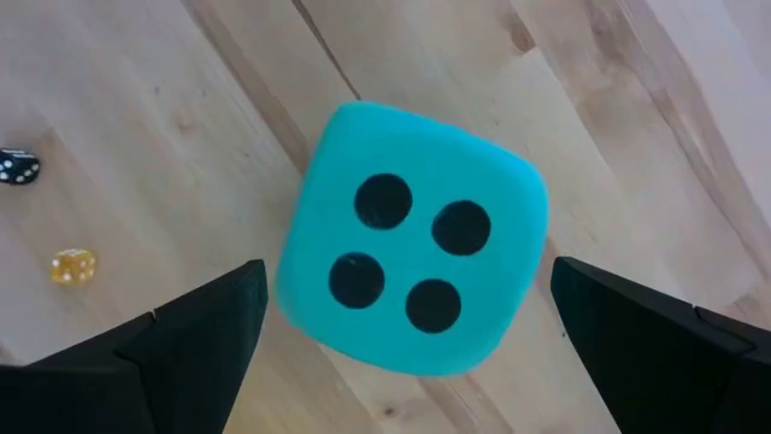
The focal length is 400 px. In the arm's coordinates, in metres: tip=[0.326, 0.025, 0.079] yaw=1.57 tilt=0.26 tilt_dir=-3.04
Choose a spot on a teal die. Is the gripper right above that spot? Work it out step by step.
Teal die: at (416, 239)
Where the gripper would land: (419, 271)
Gap right in the picture: about -0.001 m
Gap up in the picture: about 0.010 m
Picture right, in the arm's axes = (cos(yaw), sin(yaw)) = (cos(1.57), sin(1.57)) = (0.001, 1.000)
Picture up, in the arm's axes = (-sin(yaw), cos(yaw)) = (-1.000, 0.001)
Move = gap right * picture right + gap up * picture up = -0.001 * (0.001, 1.000) + 0.010 * (-1.000, 0.001) = (-0.010, -0.001) m
New position = tip + move = (0.326, 0.025) + (-0.010, -0.001) = (0.316, 0.024) m
Length of the move = sqrt((-0.010)^2 + (-0.001)^2) = 0.010 m
Lined up (within 0.02 m)? 0.010 < 0.02, so yes
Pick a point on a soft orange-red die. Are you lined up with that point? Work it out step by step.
Soft orange-red die: at (74, 264)
Where the gripper would land: (419, 271)
Gap right in the picture: about -0.163 m
Gap up in the picture: about -0.015 m
Picture right, in the arm's axes = (cos(yaw), sin(yaw)) = (cos(1.57), sin(1.57)) = (0.001, 1.000)
Picture up, in the arm's axes = (-sin(yaw), cos(yaw)) = (-1.000, 0.001)
Move = gap right * picture right + gap up * picture up = -0.163 * (0.001, 1.000) + (-0.015) * (-1.000, 0.001) = (0.015, -0.163) m
New position = tip + move = (0.326, 0.025) + (0.015, -0.163) = (0.341, -0.138) m
Length of the move = sqrt(0.015^2 + (-0.163)^2) = 0.164 m
Lined up (within 0.02 m)? 0.164 >= 0.02, so no
